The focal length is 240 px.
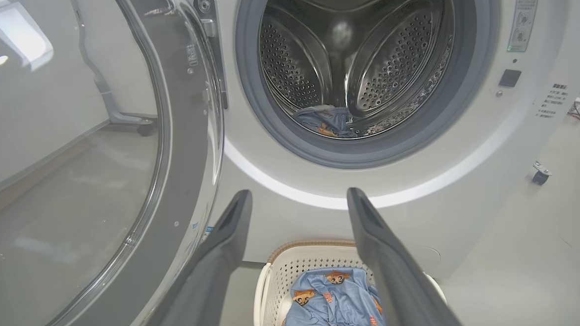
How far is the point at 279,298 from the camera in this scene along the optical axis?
448 millimetres

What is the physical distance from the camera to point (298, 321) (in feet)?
1.432

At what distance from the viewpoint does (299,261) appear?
1.506 ft

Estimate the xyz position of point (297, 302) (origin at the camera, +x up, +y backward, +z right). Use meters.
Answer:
(-0.256, -0.458, 0.014)

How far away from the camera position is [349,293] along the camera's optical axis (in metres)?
0.448

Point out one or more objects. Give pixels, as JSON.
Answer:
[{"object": "steel drum", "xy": [373, 53]}]

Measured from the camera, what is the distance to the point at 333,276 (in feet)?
1.531

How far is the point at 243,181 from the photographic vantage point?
0.394 metres

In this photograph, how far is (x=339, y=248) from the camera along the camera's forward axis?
0.451m

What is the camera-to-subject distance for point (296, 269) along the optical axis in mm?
463
